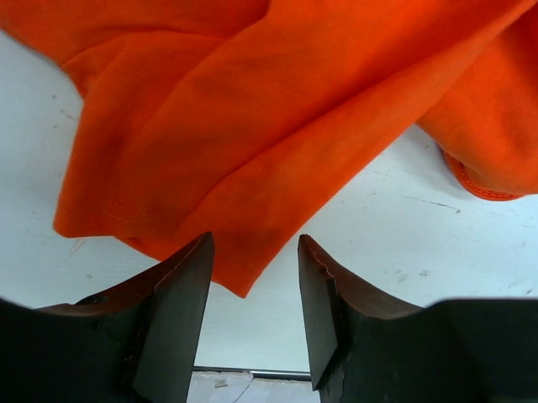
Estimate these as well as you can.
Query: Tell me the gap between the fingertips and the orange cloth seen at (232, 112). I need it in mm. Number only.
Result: 58
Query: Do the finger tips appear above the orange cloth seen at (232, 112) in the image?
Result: no
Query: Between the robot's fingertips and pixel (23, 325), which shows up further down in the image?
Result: pixel (23, 325)
